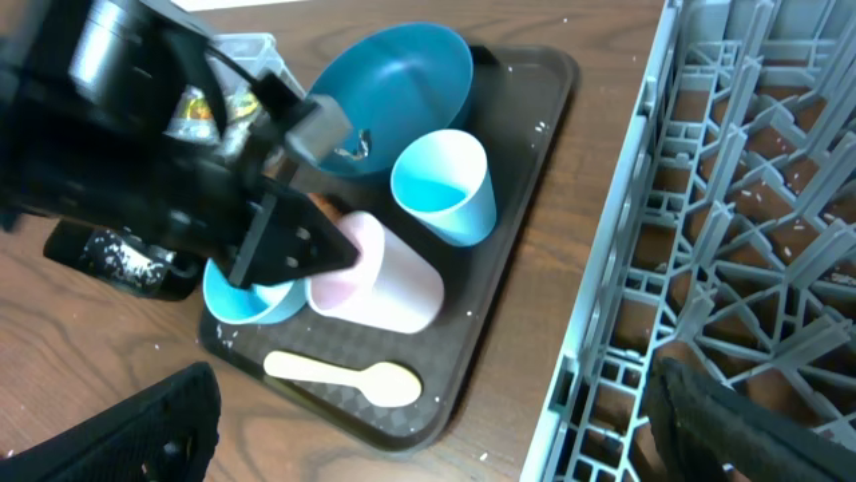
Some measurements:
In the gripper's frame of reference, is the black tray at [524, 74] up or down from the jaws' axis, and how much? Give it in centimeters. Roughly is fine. 4cm up
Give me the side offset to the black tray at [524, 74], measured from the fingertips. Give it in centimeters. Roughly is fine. 10cm right
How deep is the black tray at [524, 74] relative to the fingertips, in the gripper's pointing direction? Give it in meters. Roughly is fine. 0.41m
